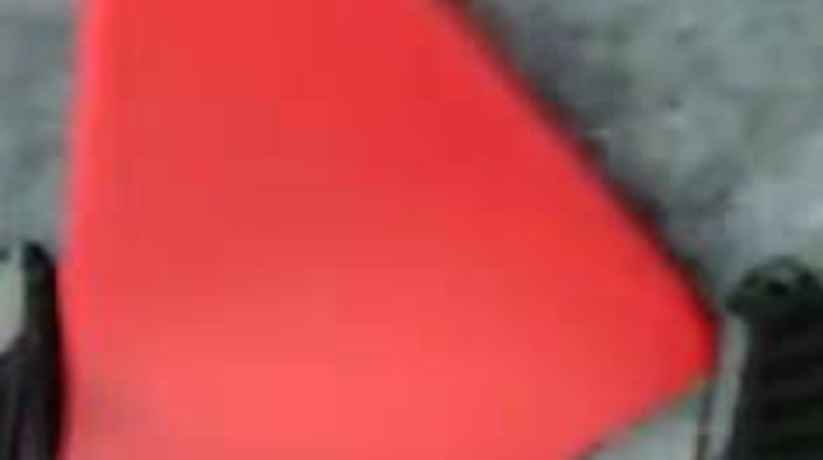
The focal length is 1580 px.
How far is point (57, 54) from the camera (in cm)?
11.1
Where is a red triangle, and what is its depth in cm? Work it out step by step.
Position in the image: (357, 301)
Opposite edges: (69, 208), (654, 244)
Apparent span = sqrt((654 - 69)^2 + (244 - 208)^2) = 586 px
Real span: about 4.1 cm
Depth = focal length * real span / apparent span = 1580 * 4.1 / 586 = 11.1 cm
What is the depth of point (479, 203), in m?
0.109
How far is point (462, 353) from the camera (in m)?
0.116
